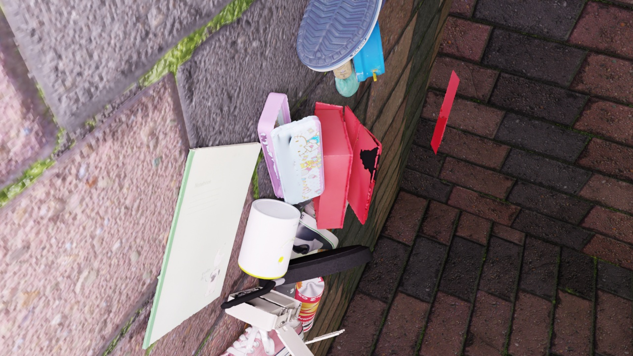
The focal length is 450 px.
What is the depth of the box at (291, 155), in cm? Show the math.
Opposite edges: (284, 93), (293, 204)
True span across the line of sight ≈ 17.1 cm
Apparent span = √((293 - 284)² + (204 - 93)²) = 111 px
Depth = focal length × true span / apparent span = 450 × 17.1 / 111 = 69.3 cm
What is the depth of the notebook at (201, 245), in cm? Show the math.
Opposite edges: (207, 146), (158, 339)
True span across the line of sight ≈ 26.2 cm
Apparent span = √((207 - 158)² + (339 - 146)²) = 199 px
Depth = focal length × true span / apparent span = 450 × 26.2 / 199 = 59.2 cm
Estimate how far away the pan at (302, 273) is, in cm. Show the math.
Opposite edges: (221, 304), (372, 254)
True span across the line of sight ≈ 28.8 cm
Apparent span = √((372 - 221)² + (304 - 254)²) = 159 px
Depth = focal length × true span / apparent span = 450 × 28.8 / 159 = 81.5 cm
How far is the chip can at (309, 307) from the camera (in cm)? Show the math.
Opposite edges: (311, 279), (304, 332)
True span across the line of sight ≈ 13.5 cm
Apparent span = √((311 - 304)² + (332 - 279)²) = 53 px
Depth = focal length × true span / apparent span = 450 × 13.5 / 53 = 114.6 cm
